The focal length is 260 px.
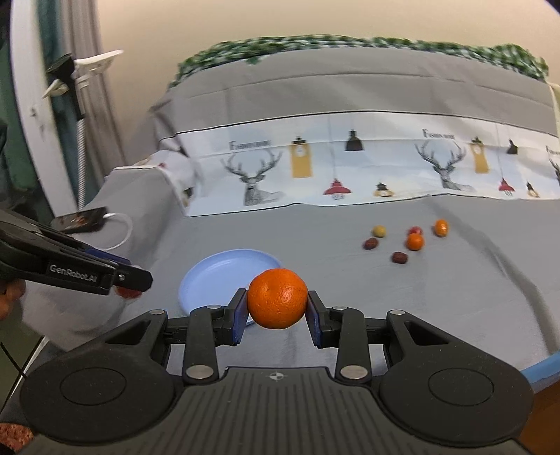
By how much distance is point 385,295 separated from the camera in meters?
0.418

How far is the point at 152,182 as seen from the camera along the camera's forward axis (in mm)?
623

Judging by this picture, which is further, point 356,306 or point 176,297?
point 176,297

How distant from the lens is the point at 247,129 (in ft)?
2.546

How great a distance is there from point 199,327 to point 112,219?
51.1 cm

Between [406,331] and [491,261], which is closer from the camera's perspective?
[406,331]

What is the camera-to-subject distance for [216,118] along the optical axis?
2.523 ft

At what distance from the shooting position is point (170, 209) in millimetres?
672

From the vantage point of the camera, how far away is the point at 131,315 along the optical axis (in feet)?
1.441

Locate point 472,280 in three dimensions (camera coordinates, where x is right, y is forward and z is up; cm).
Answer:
(36.8, 39.1, -8.5)

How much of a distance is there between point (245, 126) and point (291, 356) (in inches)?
26.73

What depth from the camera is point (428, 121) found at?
2.200ft

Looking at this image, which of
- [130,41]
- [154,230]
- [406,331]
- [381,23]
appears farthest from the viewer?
[130,41]

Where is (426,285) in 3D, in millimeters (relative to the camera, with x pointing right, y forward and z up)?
(268, 413, -90)

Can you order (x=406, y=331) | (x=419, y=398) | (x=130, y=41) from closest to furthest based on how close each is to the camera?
(x=419, y=398) → (x=406, y=331) → (x=130, y=41)

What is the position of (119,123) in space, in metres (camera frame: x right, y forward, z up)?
(-0.755, 1.001, 0.537)

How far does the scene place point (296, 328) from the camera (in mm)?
390

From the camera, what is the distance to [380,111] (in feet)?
2.265

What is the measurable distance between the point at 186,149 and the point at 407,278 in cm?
72.8

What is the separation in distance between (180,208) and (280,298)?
2.220 ft

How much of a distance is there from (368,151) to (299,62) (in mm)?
355

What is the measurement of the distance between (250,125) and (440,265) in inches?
26.02
